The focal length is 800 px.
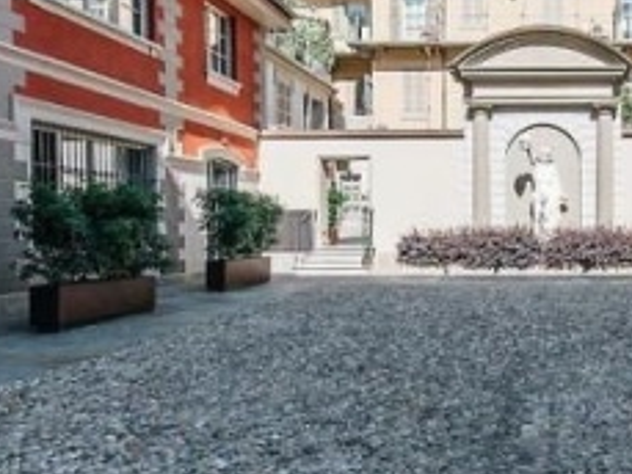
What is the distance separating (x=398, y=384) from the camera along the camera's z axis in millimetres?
5955

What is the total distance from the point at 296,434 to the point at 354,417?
17.6 inches

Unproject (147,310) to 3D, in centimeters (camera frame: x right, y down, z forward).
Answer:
(-201, 94, 1122)

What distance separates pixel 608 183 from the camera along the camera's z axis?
17077mm

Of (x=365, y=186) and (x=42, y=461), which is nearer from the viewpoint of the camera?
(x=42, y=461)

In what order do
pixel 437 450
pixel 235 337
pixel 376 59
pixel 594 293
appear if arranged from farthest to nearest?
pixel 376 59 → pixel 594 293 → pixel 235 337 → pixel 437 450

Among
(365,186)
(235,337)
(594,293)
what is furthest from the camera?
(365,186)

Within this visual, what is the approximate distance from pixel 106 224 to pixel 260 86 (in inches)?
389

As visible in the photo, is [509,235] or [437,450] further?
[509,235]

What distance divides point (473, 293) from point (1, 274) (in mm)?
6090

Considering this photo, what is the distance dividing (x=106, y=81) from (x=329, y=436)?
30.7ft

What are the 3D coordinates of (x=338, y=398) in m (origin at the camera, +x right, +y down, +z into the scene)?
(0.19, 1.11, 5.64)

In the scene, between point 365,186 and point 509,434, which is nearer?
point 509,434

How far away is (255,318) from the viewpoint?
33.4 feet

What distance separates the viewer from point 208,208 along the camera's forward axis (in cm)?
1458

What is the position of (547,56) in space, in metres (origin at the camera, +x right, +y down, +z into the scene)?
(5.19, -4.10, 17.31)

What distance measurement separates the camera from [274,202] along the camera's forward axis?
623 inches

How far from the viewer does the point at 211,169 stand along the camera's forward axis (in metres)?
16.9

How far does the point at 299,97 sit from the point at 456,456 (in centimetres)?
2056

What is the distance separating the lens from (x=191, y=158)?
15.7m

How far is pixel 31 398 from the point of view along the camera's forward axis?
6.29 m

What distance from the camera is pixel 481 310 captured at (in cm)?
1000

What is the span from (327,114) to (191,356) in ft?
67.4
